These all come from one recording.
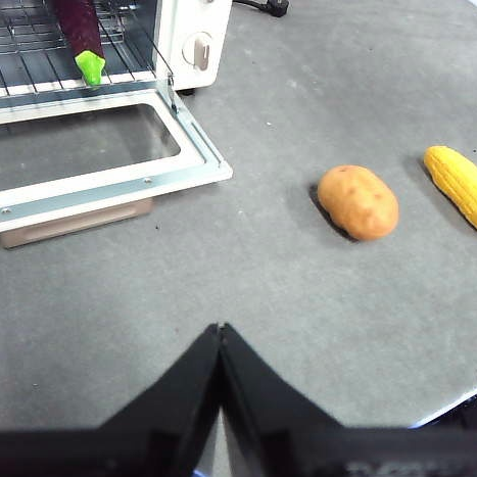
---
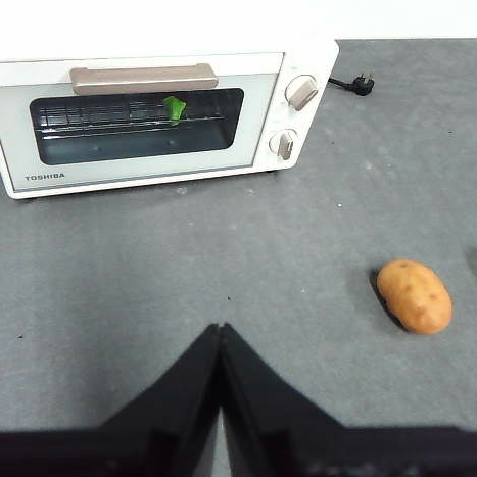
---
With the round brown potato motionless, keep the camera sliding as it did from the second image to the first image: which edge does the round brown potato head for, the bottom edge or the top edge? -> The top edge
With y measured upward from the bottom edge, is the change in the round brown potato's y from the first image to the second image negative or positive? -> Negative
